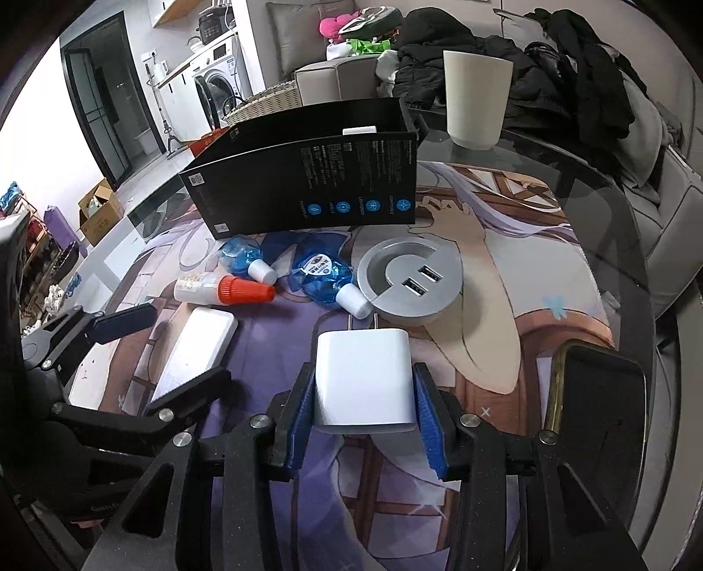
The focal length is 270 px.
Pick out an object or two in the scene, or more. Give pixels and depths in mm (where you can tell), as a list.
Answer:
- USB hub (409, 280): 143 mm
- printed mat (505, 285): 155 mm
- white cup (477, 96): 215 mm
- red-capped glue bottle (224, 287): 151 mm
- black box (308, 184): 168 mm
- glass table (585, 175)

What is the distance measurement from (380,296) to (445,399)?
0.213 feet

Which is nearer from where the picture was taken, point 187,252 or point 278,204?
point 278,204

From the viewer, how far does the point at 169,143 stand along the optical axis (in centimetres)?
191.3

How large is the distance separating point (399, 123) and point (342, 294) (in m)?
0.186

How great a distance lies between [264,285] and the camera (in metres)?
0.151

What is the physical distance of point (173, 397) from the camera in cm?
9.6

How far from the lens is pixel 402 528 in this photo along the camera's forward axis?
8.8 centimetres

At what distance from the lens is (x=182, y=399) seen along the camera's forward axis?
100mm

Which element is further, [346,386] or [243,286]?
[243,286]

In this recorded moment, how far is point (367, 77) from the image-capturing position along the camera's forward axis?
670 mm

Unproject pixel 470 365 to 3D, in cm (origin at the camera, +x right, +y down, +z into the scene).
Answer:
(5.5, 3.1, 12.9)

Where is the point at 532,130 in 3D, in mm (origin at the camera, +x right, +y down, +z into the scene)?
(445, -460, 494)

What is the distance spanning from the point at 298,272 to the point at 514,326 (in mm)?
132

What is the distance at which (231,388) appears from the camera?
0.134 meters

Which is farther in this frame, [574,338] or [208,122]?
[208,122]

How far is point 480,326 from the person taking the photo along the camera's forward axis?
14.2 cm

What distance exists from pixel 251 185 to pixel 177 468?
0.177m
